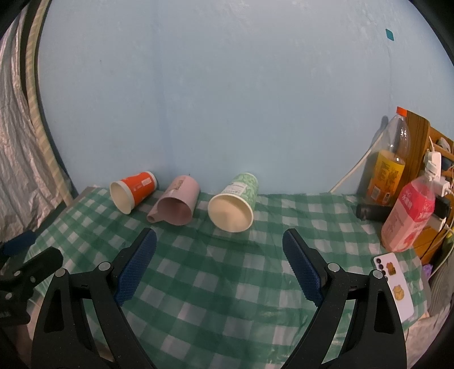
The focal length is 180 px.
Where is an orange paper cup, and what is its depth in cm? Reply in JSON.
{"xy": [130, 191], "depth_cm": 36.1}
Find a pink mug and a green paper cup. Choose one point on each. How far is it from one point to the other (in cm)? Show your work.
Pink mug: at (174, 208), depth ≈ 37.0 cm
Green paper cup: at (230, 209), depth ≈ 37.7 cm
Gap across the image ≈ 12.3 cm
Depth gap = 37.7 − 37.0 = 0.7 cm
Straight-line distance = √(gap across the image² + depth gap²) = √(12.3² + 0.7²) = 12.3 cm
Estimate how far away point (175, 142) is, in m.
0.400
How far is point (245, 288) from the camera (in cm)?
23.2
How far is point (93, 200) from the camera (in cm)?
43.9
